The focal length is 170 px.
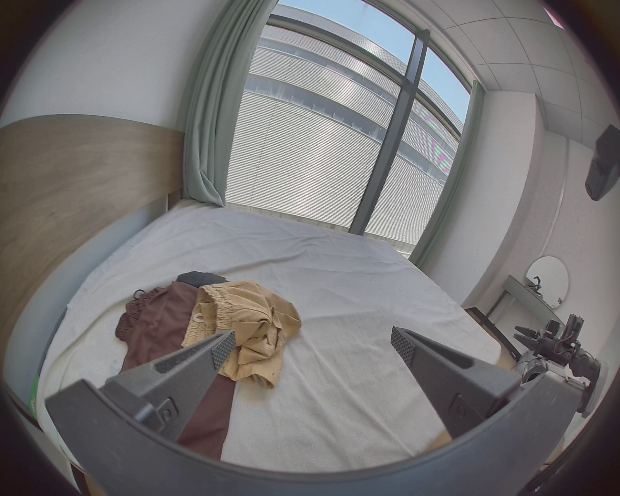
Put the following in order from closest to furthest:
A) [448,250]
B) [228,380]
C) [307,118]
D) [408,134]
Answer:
1. [228,380]
2. [307,118]
3. [408,134]
4. [448,250]

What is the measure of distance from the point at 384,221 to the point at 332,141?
960 millimetres

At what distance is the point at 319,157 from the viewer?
128.0 centimetres

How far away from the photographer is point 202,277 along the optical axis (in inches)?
17.45

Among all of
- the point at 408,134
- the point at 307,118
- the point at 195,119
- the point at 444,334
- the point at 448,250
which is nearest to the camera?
the point at 444,334

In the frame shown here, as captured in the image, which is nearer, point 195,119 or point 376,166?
point 195,119

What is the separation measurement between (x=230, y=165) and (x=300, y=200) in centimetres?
63.0

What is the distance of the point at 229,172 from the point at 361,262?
1.142 metres

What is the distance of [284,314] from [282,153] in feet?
3.861

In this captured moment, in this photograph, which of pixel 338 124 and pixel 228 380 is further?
pixel 338 124

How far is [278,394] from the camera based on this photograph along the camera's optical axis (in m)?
0.286

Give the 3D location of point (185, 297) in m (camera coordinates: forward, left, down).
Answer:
(0.354, 0.313, 0.124)

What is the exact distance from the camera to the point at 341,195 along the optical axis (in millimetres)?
1515

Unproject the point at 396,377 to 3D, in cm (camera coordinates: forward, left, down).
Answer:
(38.4, -25.7, 38.2)

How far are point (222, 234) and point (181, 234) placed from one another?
0.205 m

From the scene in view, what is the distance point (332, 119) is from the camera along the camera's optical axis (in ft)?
3.772

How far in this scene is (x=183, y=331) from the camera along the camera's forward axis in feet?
0.898

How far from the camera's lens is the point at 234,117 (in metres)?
0.861

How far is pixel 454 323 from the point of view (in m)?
0.685

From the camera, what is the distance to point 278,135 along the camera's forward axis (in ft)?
3.597

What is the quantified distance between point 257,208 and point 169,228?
746mm

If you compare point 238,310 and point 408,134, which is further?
point 408,134

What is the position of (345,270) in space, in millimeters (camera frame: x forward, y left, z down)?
(871, -188, 117)
